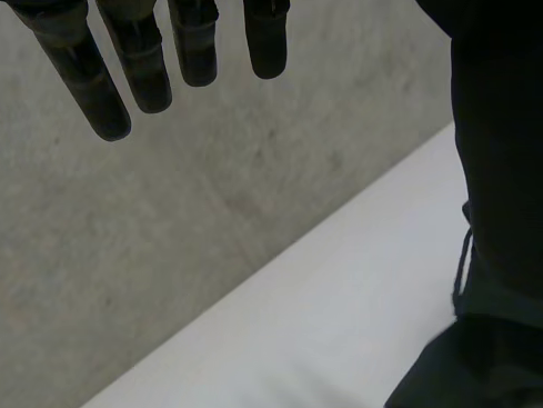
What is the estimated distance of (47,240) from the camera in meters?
0.582

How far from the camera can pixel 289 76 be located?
711 mm

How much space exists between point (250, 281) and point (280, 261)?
0.055m

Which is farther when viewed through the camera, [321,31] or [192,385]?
[321,31]

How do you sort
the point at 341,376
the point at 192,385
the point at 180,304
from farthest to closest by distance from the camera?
the point at 180,304, the point at 192,385, the point at 341,376

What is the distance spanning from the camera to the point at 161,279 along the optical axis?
2.092 feet

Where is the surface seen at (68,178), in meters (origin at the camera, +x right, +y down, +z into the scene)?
(-0.274, -0.034, 0.592)

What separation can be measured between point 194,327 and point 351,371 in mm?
325

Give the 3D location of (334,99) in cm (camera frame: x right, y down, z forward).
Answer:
(10.7, -17.5, 74.3)

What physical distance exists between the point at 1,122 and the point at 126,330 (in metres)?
0.321

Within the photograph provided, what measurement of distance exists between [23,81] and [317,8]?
17.85 inches

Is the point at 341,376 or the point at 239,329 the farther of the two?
the point at 239,329

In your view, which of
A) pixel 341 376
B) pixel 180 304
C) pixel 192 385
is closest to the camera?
pixel 341 376

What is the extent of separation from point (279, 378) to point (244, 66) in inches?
18.57

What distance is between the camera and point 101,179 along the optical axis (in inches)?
23.90

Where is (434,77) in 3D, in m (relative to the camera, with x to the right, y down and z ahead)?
(0.306, -0.237, 0.823)

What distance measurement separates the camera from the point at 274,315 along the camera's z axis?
52.3cm

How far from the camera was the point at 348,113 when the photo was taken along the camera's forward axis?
754 mm

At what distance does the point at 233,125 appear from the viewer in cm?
67.7

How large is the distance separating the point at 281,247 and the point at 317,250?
0.093m

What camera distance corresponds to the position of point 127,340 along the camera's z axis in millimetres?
619

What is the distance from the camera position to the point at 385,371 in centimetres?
33.2
